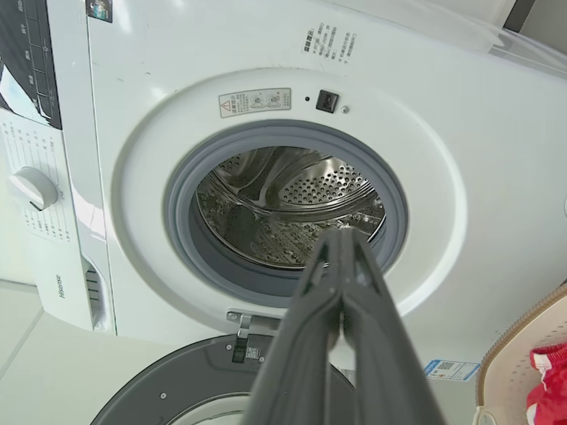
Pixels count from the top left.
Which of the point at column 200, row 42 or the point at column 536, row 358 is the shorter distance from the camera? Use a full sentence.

In the comparison between the point at column 200, row 42 and the point at column 536, row 358, the closer to the camera is the point at column 200, row 42.

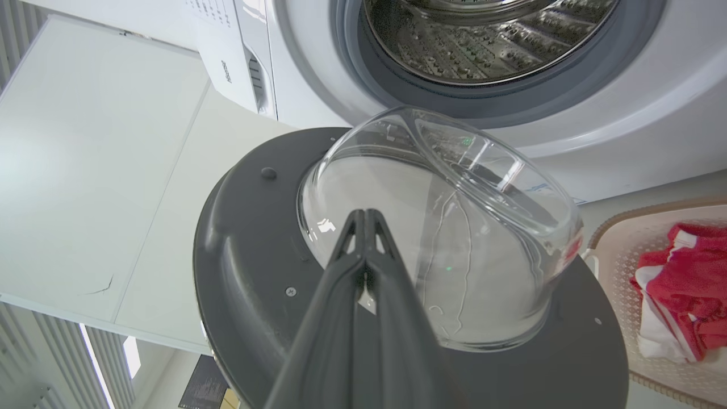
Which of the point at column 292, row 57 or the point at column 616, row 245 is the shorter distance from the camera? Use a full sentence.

In the comparison between the point at column 292, row 57 and the point at column 616, row 245, the closer to the camera is the point at column 292, row 57.

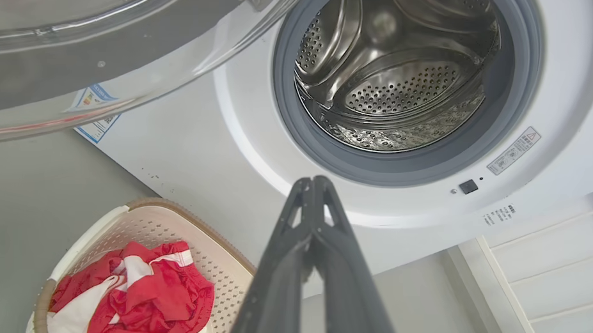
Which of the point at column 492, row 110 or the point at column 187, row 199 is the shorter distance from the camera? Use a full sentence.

In the comparison between the point at column 492, row 110 and the point at column 187, row 199, the closer to the camera is the point at column 492, row 110.

